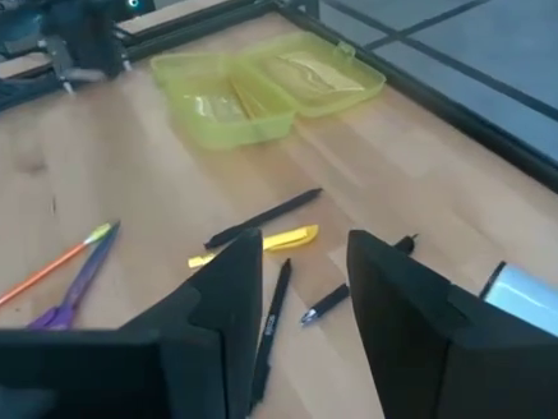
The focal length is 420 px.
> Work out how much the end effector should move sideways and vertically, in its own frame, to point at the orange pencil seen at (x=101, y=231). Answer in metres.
Left 0.194 metres / down 0.156 metres
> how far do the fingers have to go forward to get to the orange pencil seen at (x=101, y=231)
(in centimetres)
About 32.5 centimetres
